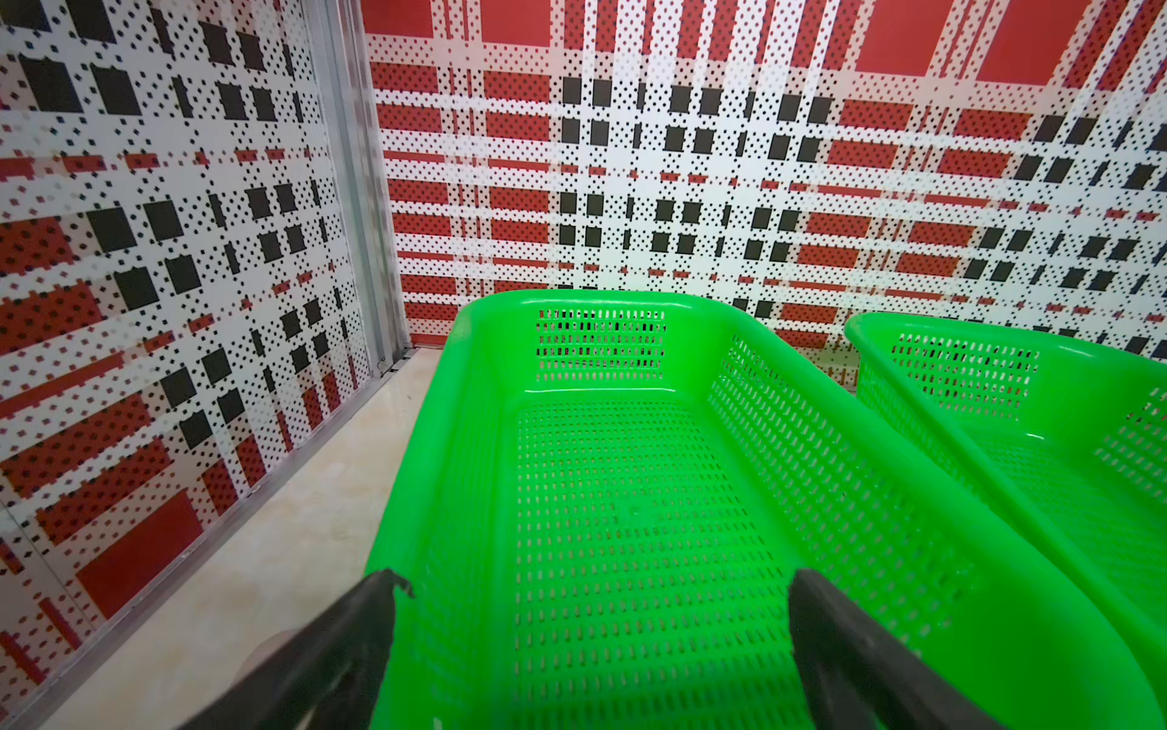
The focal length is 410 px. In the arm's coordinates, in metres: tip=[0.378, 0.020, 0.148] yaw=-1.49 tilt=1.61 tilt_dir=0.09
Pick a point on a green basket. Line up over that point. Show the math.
Green basket: pixel (638, 462)
Spot straight below the gripper: below the image
Gap right in the image ≈ 0.043 m
Gap up in the image ≈ 0.212 m
Image right, in the arm's axes = (cos(yaw), sin(yaw)) = (cos(-1.49), sin(-1.49)) = (0.081, -0.997)
Image up, in the arm's axes = (-sin(yaw), cos(yaw)) = (0.997, 0.081)
Move = gap right × image right + gap up × image up = 0.043 × (0.081, -0.997) + 0.212 × (0.997, 0.081) = (0.215, -0.026) m
Goal = tip + move = (0.378, 0.020) + (0.215, -0.026) = (0.593, -0.006) m
Distance to move = √(0.215² + (-0.026)²) = 0.217 m
Lined up before moving (within 0.02 m)? 0.217 ≥ 0.02, so no
